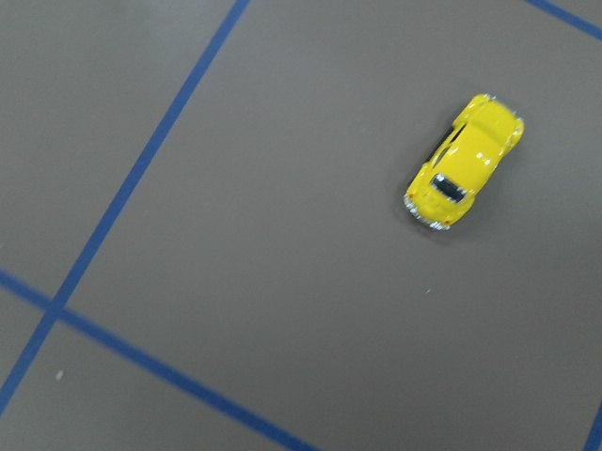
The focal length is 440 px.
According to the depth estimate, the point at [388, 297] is 31.6 cm from the camera.
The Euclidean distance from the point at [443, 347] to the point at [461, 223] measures 9.1 cm.
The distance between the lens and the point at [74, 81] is 34.5 cm.
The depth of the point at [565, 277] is 31.6 cm.
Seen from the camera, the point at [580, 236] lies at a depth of 32.0 cm.
